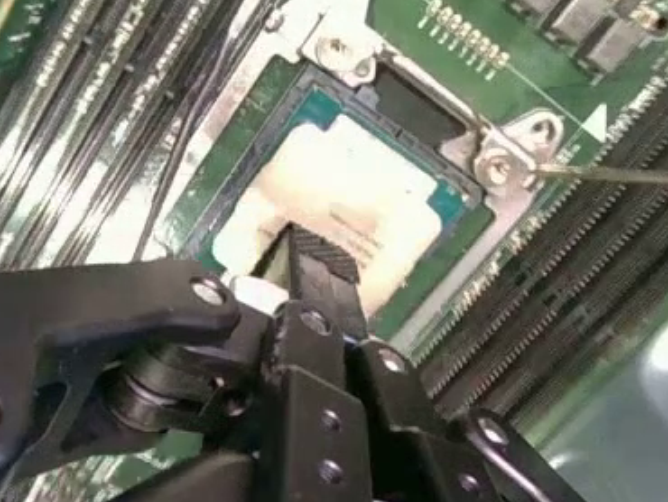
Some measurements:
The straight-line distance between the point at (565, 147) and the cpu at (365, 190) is 5.0 centimeters.
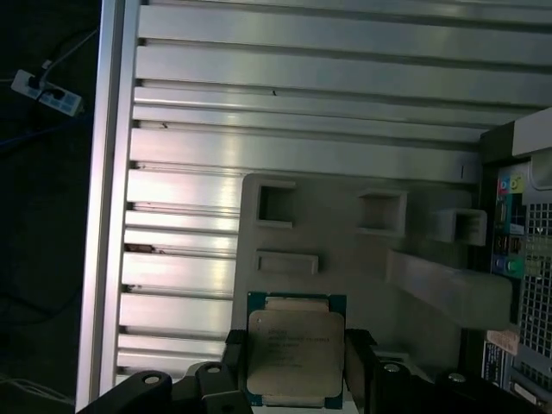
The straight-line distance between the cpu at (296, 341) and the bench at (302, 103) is 23.9 centimeters.
